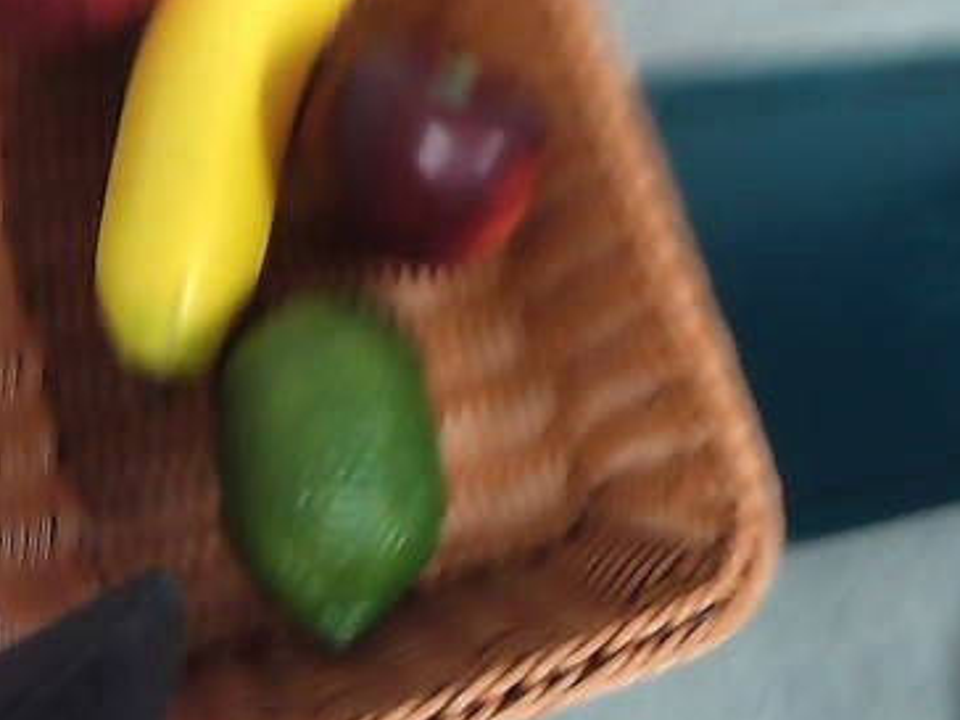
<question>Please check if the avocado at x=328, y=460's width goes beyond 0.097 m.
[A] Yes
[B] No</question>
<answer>[B]</answer>
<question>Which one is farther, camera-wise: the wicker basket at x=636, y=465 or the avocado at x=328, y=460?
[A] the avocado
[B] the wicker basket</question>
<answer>[B]</answer>
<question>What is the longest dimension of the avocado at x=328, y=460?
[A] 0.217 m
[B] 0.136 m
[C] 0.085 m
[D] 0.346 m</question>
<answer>[C]</answer>
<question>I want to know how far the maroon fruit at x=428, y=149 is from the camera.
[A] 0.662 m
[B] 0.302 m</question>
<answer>[B]</answer>
